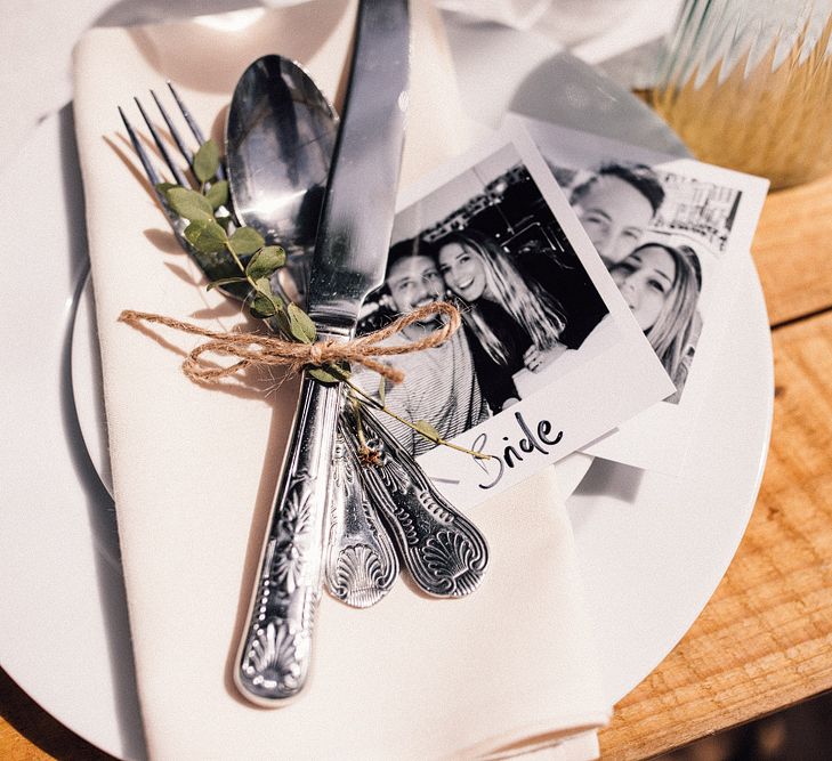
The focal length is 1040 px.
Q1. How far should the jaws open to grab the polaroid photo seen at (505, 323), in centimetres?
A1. 9.8 centimetres

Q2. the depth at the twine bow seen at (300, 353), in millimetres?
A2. 339 millimetres

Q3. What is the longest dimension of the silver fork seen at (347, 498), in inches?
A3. 7.1 inches

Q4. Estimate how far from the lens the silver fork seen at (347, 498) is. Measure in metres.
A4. 0.342 metres

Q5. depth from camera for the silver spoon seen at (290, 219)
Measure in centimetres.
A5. 38.3 centimetres

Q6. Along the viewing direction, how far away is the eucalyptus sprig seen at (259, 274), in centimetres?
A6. 35.7 centimetres

